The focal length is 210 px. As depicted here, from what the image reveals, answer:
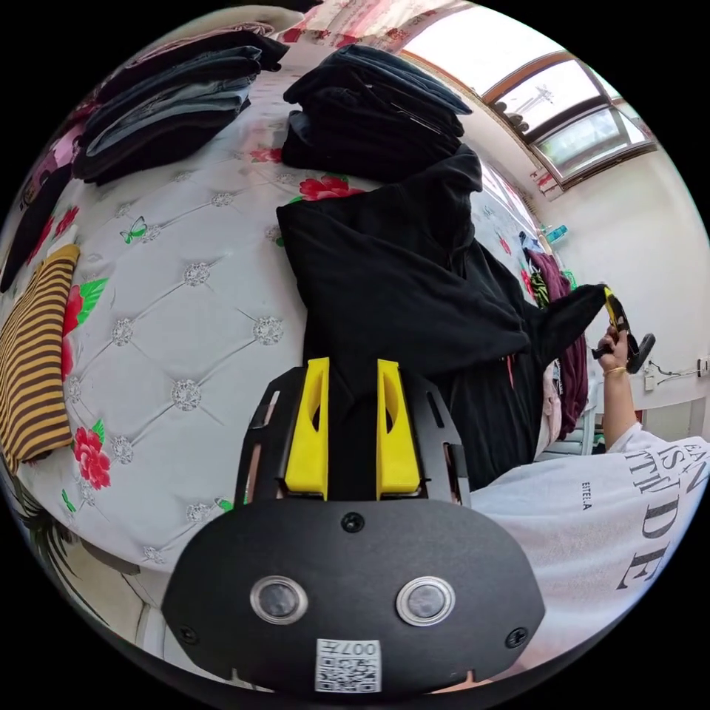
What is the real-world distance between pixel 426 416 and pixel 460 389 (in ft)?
0.736

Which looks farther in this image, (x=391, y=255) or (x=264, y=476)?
(x=391, y=255)

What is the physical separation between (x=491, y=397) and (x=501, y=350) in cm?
7.9

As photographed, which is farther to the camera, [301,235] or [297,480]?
[301,235]

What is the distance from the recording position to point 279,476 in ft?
0.200

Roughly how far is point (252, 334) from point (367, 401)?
138 millimetres

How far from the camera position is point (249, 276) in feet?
0.653

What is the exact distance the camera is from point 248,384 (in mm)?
184

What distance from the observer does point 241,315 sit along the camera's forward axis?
0.190 metres

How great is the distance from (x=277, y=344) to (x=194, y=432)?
0.122 m

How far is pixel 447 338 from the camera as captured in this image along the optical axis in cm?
25.2

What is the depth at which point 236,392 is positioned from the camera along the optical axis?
0.178m

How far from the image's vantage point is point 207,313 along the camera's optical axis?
176mm

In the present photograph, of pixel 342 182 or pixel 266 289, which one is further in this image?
pixel 342 182

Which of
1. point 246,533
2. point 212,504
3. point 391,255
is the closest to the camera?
point 246,533

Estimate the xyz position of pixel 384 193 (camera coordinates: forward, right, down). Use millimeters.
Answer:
(247, 39, -248)

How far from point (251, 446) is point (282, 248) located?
230 millimetres

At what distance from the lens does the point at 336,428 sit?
0.203 metres

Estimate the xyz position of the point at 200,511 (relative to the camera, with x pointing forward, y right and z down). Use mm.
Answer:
(137, -157, 149)

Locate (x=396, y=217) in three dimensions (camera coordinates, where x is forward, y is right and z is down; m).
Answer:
(0.257, 0.057, -0.210)

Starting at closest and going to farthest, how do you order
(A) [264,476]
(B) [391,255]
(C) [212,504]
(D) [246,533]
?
1. (D) [246,533]
2. (A) [264,476]
3. (C) [212,504]
4. (B) [391,255]

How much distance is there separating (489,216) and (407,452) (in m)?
0.825

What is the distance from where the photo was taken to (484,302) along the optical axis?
298mm
